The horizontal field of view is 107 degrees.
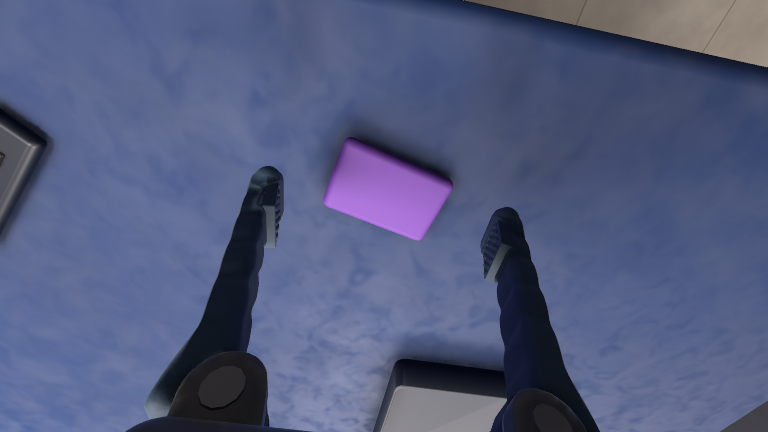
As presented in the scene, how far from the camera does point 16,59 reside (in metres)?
0.19

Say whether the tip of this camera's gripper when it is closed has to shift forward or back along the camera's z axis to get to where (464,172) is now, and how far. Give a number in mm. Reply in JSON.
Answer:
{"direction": "forward", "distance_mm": 46}

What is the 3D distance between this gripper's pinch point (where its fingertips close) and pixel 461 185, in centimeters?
8.2

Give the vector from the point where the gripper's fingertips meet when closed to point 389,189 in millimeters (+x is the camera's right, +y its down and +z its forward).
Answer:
(2, -16, 40)

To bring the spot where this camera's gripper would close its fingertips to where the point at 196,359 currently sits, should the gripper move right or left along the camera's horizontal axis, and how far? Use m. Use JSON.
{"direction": "left", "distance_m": 0.048}

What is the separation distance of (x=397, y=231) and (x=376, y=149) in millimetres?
70

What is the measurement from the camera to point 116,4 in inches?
6.87

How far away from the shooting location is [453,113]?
202 mm

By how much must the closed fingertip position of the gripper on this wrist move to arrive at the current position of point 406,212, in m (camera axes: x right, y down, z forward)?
(0.016, 0.001, 0.049)

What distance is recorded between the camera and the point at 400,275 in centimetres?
27.6

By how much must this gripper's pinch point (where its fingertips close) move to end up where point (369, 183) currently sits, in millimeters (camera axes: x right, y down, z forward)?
(-13, -20, 37)

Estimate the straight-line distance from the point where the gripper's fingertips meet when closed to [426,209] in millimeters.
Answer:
57

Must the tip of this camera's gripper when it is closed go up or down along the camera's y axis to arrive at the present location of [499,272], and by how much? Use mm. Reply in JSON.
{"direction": "down", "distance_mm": 33}

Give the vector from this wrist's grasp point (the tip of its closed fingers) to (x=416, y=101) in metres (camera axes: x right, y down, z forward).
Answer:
(0.020, -0.076, 0.022)

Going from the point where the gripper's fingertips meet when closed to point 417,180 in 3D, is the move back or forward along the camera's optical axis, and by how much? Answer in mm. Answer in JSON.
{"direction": "forward", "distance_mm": 36}

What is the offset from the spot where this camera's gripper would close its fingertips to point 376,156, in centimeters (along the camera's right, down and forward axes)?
(-0.8, -3.9, 2.8)

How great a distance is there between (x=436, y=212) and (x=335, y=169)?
8.5cm

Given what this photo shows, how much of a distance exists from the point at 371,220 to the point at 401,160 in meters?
0.05

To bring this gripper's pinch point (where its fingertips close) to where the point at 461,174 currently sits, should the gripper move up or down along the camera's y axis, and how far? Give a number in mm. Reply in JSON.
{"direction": "up", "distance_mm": 29}

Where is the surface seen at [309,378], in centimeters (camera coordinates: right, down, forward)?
(-9.5, 20.7, 36.2)
